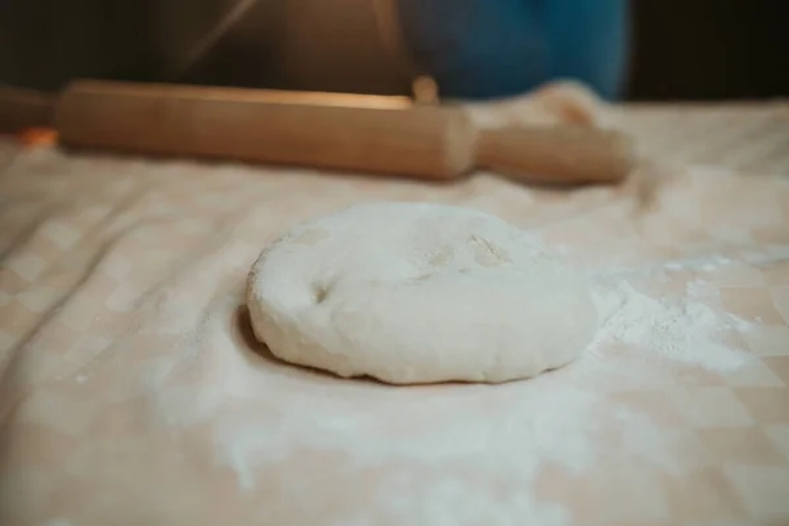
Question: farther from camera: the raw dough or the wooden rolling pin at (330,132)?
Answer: Given the raw dough and the wooden rolling pin at (330,132), the farther one from the lens is the wooden rolling pin.

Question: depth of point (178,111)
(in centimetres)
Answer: The distance from the camera to point (178,111) is 76.4 centimeters.

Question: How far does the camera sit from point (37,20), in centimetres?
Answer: Point (37,20) appears at a camera distance of 90.8 centimeters.

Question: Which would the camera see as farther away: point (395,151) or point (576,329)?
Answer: Between point (395,151) and point (576,329), the one lying at greater depth is point (395,151).

